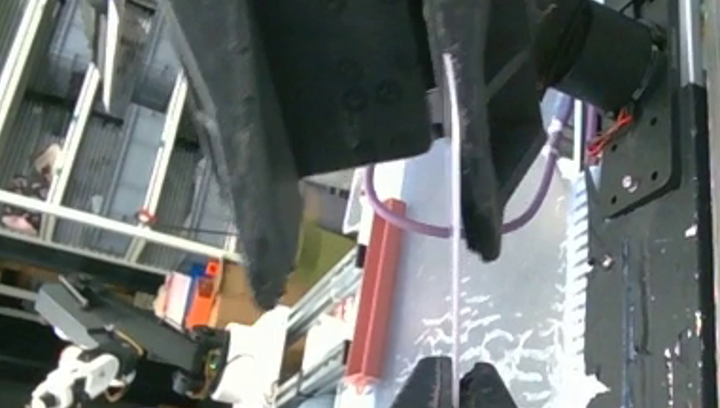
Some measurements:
The surface at (390, 189) lies at roughly 0.971 metres from the camera.
From the viewpoint of this photo, the surface at (87, 169) is 3.801 metres away.
The z-distance from the camera to the surface at (2, 301) is 4.088 metres.
The direct distance between the surface at (244, 371) and the surface at (390, 189) works out to 0.383 metres.
Relative to the camera, the surface at (222, 34) sits at a depth of 0.177 metres.
When the surface at (620, 380) and the surface at (34, 172) are compared by distance to the camera, the closer is the surface at (620, 380).
